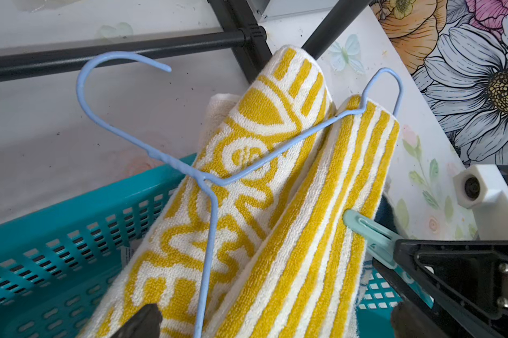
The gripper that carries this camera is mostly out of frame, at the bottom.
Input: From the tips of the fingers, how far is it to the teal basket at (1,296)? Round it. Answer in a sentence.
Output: The teal basket at (1,296) is located 8 inches from the end effector's fingertips.
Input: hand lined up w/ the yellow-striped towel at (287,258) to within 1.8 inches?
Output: Yep
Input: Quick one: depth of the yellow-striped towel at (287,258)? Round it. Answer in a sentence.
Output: In camera coordinates, the yellow-striped towel at (287,258) has a depth of 6 inches.
